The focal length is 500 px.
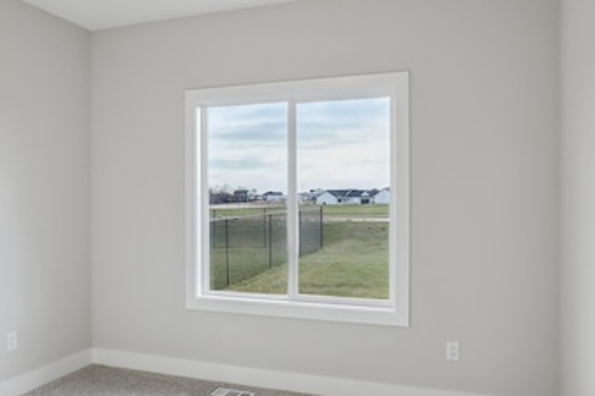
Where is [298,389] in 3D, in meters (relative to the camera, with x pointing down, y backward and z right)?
(1.35, -3.43, 0.00)

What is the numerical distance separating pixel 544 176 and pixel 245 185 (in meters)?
2.02

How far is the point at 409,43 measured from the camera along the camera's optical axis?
323 centimetres

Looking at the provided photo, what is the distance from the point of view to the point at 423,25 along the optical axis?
3204 millimetres

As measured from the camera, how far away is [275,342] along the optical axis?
350 cm

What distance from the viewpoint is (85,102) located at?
3975 mm

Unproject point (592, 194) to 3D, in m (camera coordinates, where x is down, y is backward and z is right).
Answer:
(-0.01, -2.26, 1.32)

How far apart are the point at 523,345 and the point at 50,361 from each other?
3.28 metres

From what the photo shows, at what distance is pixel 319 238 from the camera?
11.7ft

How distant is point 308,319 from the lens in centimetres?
343

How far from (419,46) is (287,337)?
6.99 ft

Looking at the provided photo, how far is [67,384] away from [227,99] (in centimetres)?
239

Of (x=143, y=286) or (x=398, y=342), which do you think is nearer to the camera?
(x=398, y=342)

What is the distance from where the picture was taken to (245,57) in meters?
3.59

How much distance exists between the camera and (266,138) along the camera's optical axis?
146 inches

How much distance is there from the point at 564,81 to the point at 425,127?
792 millimetres

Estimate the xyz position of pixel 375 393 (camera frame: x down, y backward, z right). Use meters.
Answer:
(1.31, -3.26, 0.52)

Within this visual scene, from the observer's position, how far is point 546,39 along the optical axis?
2.97m

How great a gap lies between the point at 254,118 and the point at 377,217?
1.17m

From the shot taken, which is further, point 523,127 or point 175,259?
point 175,259

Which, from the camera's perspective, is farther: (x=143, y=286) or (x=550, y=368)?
(x=143, y=286)
